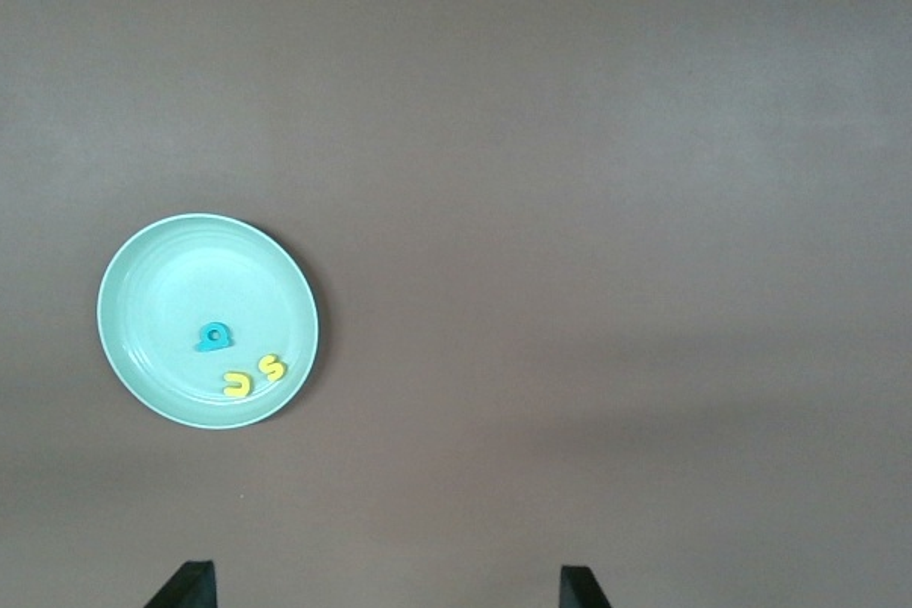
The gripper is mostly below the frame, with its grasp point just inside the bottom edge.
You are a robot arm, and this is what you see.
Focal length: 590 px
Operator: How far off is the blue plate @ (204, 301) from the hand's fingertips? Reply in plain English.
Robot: The fingertips are 17.6 inches from the blue plate.
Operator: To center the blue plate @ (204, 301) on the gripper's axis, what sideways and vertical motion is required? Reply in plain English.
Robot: You'd move 7.8 inches to the left and 2.9 inches up.
